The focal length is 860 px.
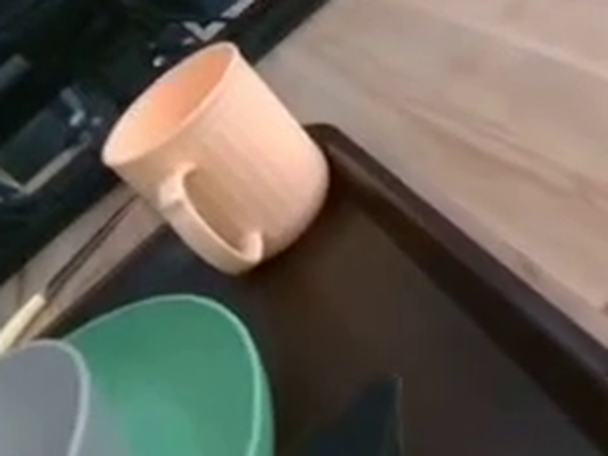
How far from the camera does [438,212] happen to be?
0.359 metres

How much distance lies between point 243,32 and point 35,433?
421mm

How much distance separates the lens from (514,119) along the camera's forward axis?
0.408m

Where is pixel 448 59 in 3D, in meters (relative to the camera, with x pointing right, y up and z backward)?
(0.086, 0.099, -0.497)

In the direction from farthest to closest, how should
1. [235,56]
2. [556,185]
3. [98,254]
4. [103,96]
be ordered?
1. [103,96]
2. [98,254]
3. [235,56]
4. [556,185]

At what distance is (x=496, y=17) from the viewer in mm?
496

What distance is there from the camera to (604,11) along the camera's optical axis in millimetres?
423

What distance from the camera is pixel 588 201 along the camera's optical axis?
333mm

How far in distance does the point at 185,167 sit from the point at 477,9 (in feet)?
0.728

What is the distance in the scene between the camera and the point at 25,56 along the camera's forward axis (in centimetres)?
66.0

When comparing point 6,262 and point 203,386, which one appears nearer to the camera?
point 203,386

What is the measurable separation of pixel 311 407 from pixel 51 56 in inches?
16.43

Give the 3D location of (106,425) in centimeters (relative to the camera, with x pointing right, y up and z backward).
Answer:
(-7.2, -7.4, -32.7)

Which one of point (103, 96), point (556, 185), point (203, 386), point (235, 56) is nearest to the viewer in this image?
point (556, 185)

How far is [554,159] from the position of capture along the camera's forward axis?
366 millimetres

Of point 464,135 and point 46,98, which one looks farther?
point 46,98

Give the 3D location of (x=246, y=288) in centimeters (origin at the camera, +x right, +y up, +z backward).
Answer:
(-2.8, -3.2, -45.3)

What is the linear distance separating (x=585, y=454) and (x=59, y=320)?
1.182ft

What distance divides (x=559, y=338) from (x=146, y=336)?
0.733 feet

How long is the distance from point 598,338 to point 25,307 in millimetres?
453

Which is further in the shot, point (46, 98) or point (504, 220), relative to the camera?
point (46, 98)

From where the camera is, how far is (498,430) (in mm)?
278

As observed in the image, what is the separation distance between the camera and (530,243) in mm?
339
